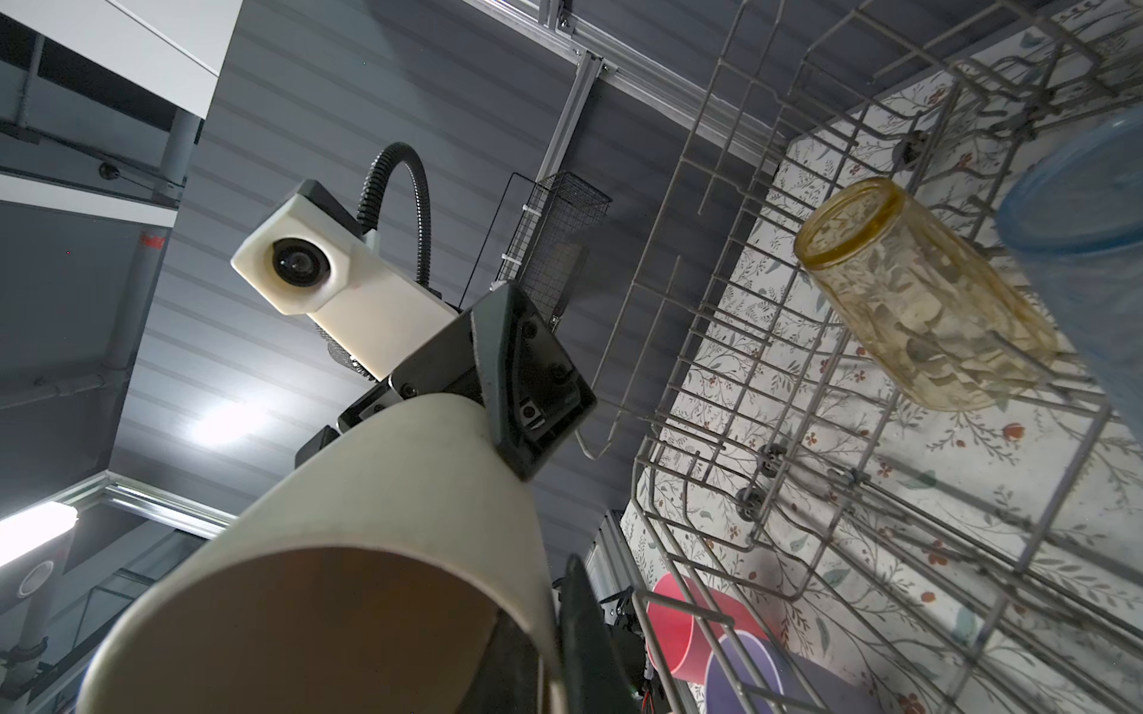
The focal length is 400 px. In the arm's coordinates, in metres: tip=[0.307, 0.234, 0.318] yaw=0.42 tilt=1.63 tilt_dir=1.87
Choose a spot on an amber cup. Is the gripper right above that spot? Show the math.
Amber cup: pixel (921, 296)
Spot straight below the gripper: (556, 578)
Gap right in the image: about 0.120 m
Gap up in the image: about 0.152 m
Image right, in the arm's axes = (cos(yaw), sin(yaw)) = (cos(0.42), sin(0.42)) = (0.913, 0.408)
Image up, in the arm's axes = (-sin(yaw), cos(yaw)) = (-0.408, 0.913)
Move = gap right * image right + gap up * image up = 0.120 * (0.913, 0.408) + 0.152 * (-0.408, 0.913) = (0.048, 0.188) m
Target = tip + move = (0.307, 0.234) + (0.048, 0.188) = (0.355, 0.422) m
Distance to move = sqrt(0.048^2 + 0.188^2) = 0.194 m
Lined up (within 0.02 m)? 0.194 >= 0.02, so no
